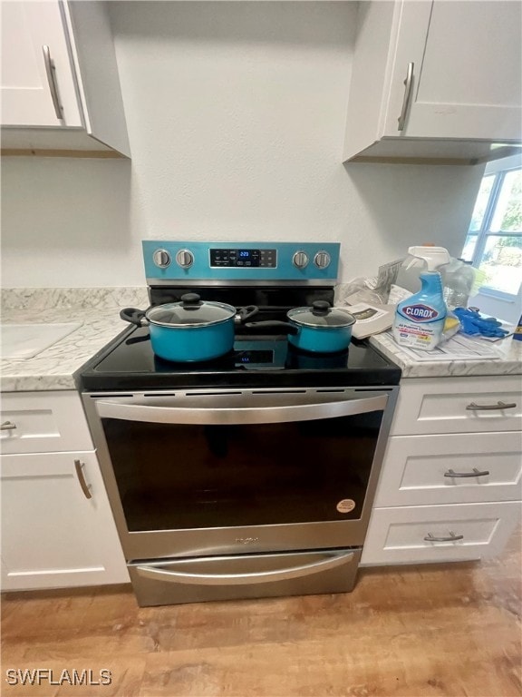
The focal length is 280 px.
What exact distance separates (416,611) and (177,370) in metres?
1.20

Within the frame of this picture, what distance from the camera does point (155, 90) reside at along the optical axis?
97cm

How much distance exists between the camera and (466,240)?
122 centimetres

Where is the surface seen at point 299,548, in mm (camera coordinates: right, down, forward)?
(126, 656, 931)

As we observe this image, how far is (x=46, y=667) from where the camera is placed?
858mm

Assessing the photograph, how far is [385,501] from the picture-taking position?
91 cm

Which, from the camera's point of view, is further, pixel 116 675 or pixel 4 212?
pixel 4 212

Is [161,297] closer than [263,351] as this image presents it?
No

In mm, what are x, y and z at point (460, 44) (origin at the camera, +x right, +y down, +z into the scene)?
(509, -775, 724)

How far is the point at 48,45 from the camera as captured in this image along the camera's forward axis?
67 centimetres

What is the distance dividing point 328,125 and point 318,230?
0.36 metres

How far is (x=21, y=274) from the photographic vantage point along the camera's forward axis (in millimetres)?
1132

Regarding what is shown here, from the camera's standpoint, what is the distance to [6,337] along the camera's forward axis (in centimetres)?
91

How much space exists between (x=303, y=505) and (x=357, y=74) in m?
1.40

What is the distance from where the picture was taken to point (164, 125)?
100 centimetres

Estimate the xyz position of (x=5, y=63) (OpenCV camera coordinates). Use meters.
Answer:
(-0.61, -0.68, 0.68)

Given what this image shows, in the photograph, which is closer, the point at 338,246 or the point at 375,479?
the point at 375,479

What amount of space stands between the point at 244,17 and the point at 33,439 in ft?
4.64

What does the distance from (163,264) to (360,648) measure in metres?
1.45

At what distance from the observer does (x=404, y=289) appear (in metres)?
1.07

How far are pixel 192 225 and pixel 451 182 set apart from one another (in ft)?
3.45
